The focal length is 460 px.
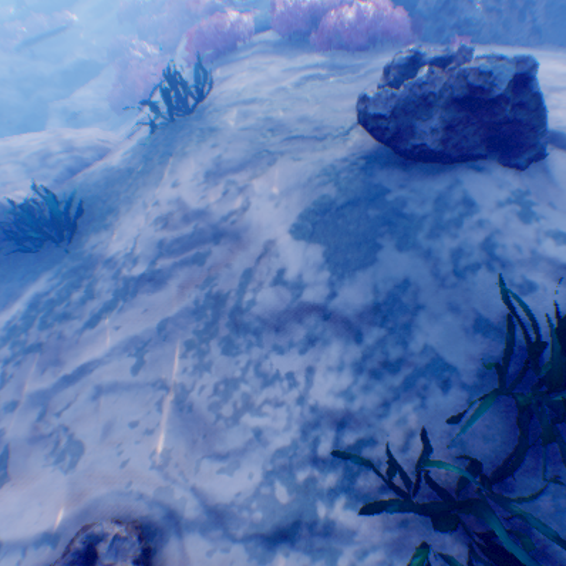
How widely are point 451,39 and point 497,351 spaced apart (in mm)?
7192

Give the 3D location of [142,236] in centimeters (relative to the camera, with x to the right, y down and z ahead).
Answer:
(-184, -59, 623)

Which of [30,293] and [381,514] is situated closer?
[381,514]

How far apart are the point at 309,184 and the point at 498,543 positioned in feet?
13.4

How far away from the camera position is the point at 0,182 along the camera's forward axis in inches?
380

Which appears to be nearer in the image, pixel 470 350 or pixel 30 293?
pixel 470 350

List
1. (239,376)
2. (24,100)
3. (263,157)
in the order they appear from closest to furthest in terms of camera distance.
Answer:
(239,376)
(263,157)
(24,100)

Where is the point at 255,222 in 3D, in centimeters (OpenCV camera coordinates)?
(-31, -69, 544)

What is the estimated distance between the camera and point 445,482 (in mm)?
3769

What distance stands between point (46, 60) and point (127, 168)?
15.9 meters

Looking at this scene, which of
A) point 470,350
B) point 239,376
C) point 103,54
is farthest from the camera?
point 103,54

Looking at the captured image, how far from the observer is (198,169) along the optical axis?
6.54 metres

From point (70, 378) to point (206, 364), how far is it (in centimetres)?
179

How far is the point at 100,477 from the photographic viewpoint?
4.59 meters

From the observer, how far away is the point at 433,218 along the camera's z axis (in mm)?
4781

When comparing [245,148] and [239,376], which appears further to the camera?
[245,148]

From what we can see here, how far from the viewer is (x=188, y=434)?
452cm

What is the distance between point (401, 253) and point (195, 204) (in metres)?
2.85

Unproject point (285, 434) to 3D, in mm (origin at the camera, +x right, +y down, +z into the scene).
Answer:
(31, 1452, 4256)

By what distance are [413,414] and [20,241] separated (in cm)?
685

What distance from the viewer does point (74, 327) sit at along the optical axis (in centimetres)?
587

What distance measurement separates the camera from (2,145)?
10.6 meters

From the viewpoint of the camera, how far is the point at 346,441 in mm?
4088
